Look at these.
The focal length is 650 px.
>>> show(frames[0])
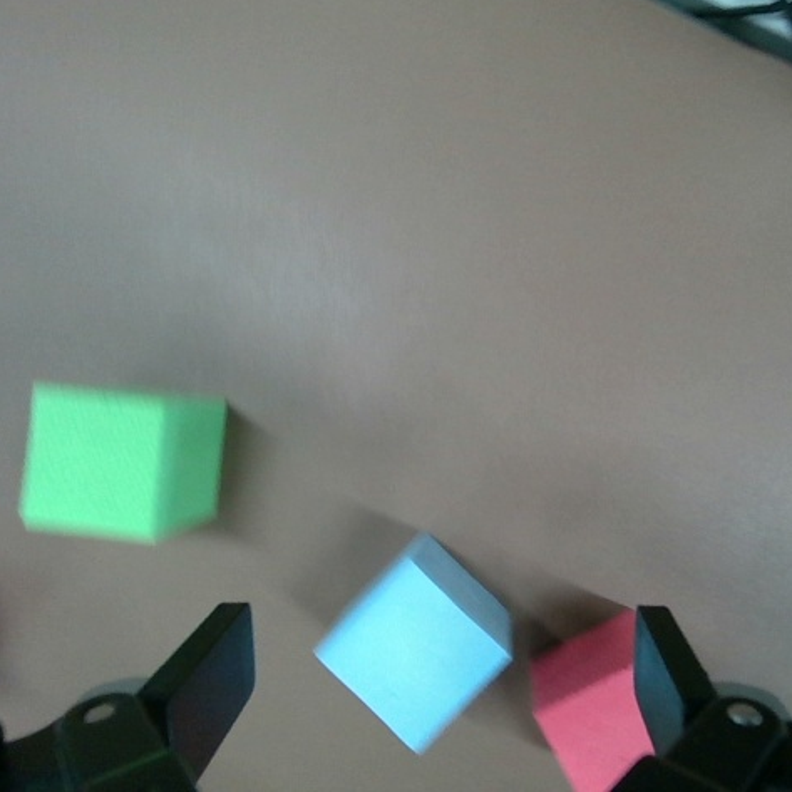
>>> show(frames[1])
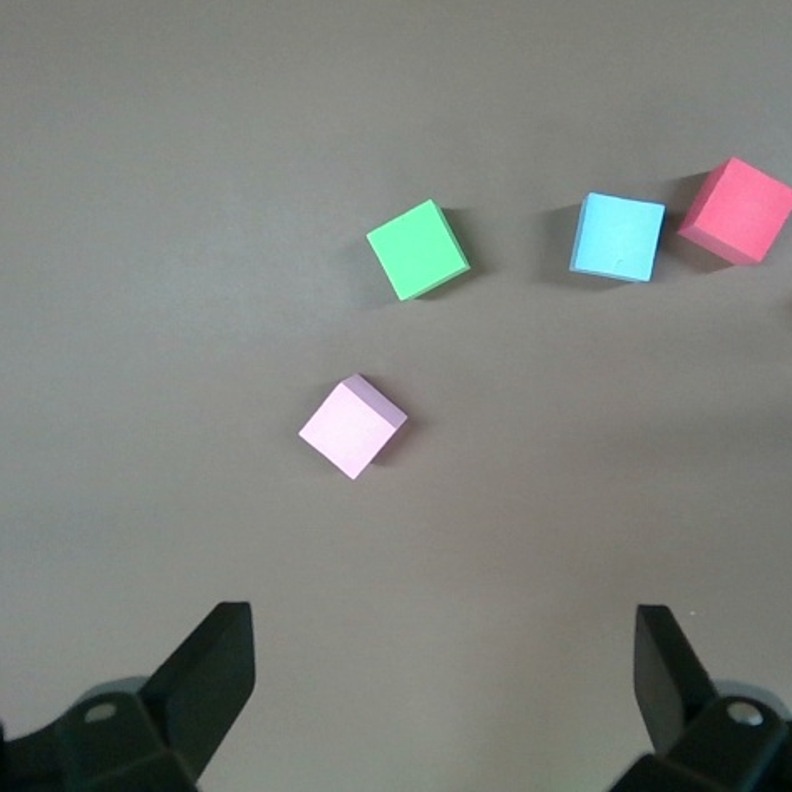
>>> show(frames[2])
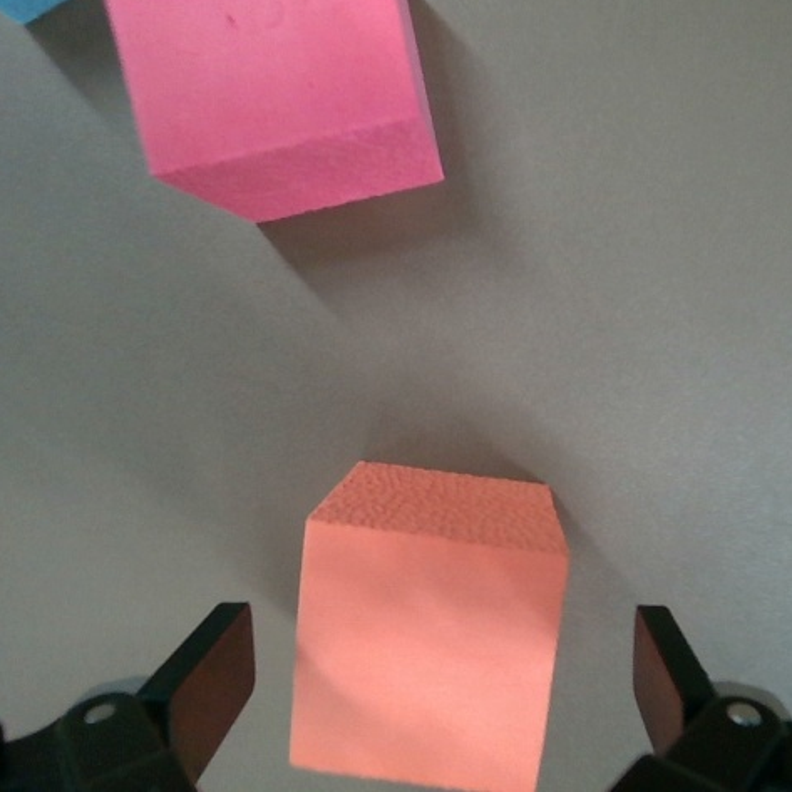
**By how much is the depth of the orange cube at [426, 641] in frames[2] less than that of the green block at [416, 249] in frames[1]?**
379 mm

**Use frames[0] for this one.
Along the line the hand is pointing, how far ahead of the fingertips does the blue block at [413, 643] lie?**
109 mm

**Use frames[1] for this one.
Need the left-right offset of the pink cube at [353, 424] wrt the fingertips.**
Left 100 mm

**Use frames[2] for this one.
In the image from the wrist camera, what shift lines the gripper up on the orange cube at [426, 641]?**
Left 2 mm, up 10 mm

